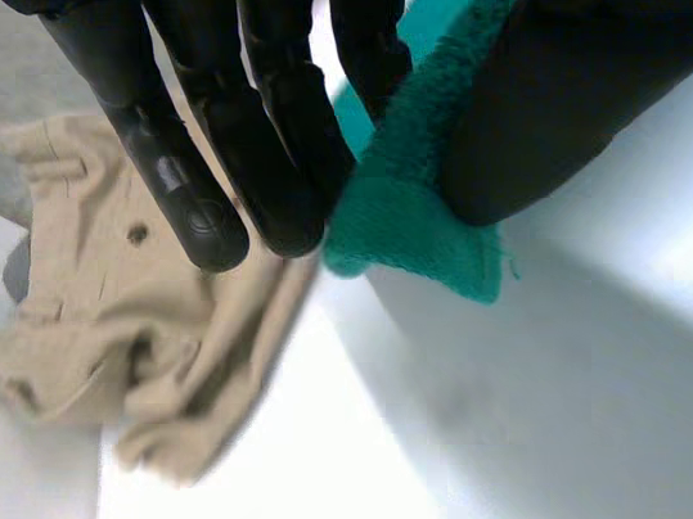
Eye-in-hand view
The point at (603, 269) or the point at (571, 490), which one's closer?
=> the point at (571, 490)
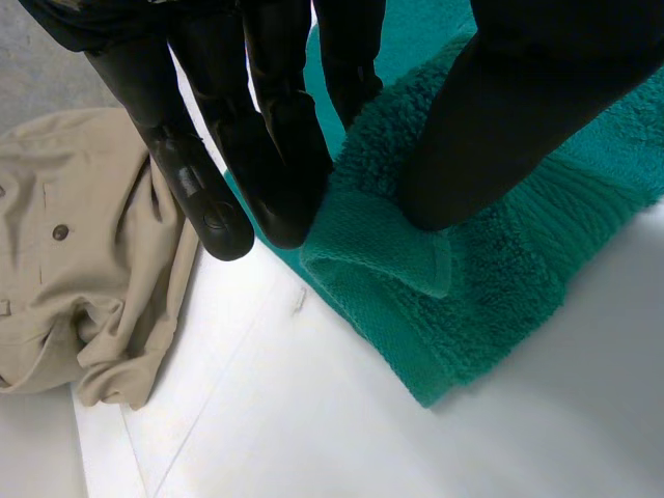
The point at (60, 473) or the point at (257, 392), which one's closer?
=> the point at (257, 392)
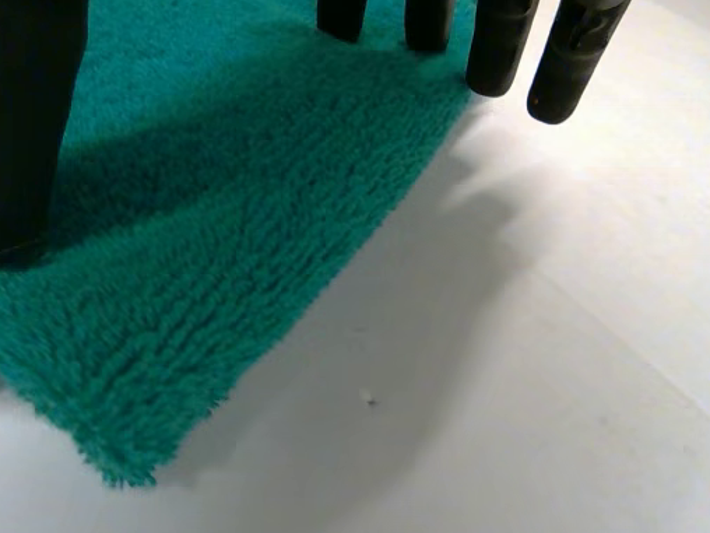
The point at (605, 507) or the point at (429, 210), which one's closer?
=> the point at (605, 507)
